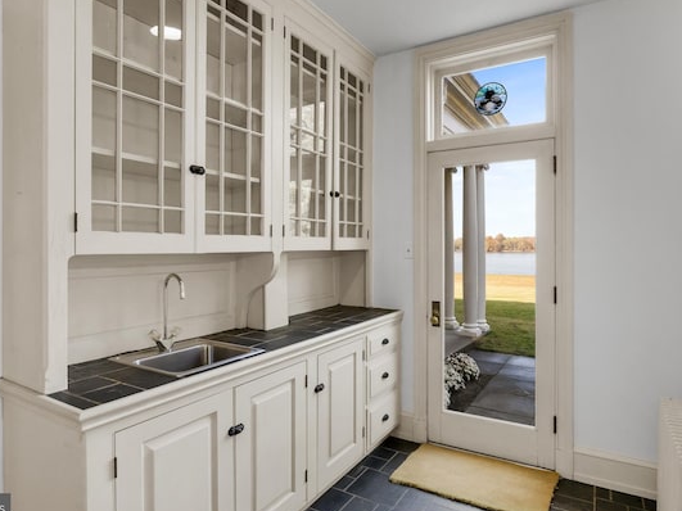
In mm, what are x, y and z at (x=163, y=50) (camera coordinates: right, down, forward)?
(-720, -832, 1762)

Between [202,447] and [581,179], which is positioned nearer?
[202,447]

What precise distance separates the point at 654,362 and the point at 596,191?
1002mm

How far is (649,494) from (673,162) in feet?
6.01

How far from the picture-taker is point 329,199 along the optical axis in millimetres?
2851

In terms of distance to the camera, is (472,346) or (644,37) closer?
(644,37)

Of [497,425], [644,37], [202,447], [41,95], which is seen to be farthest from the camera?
[497,425]

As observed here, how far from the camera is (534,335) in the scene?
2859 millimetres

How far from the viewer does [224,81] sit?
2.03 meters

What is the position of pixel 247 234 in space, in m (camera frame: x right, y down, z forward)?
(-0.47, -0.11, 2.22)

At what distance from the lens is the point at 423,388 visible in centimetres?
319

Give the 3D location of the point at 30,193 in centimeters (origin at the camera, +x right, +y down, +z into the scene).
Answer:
(-104, -21, 145)

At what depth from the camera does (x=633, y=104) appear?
8.17 feet

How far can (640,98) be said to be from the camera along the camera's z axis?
8.11 ft

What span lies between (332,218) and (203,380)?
1.49m

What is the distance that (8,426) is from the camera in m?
1.55

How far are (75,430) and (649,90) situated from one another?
3093 mm

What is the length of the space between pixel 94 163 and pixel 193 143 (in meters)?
0.41

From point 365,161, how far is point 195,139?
5.23ft

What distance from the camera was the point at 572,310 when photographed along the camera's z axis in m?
2.70

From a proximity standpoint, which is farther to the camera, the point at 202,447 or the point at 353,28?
the point at 353,28

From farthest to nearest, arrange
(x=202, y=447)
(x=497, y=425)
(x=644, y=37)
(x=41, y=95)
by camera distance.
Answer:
(x=497, y=425) > (x=644, y=37) > (x=202, y=447) > (x=41, y=95)

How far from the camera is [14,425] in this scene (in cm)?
153
